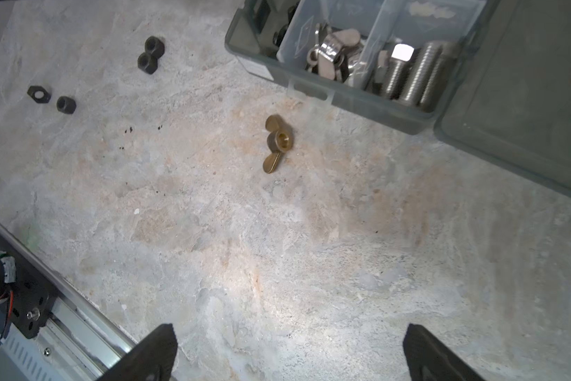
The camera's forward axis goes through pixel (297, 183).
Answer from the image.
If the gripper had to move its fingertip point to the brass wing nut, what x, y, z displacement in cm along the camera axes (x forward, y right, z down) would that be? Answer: (15.0, -0.9, -11.1)
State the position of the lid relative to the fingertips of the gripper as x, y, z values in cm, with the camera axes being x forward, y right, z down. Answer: (9.9, 20.8, -11.9)
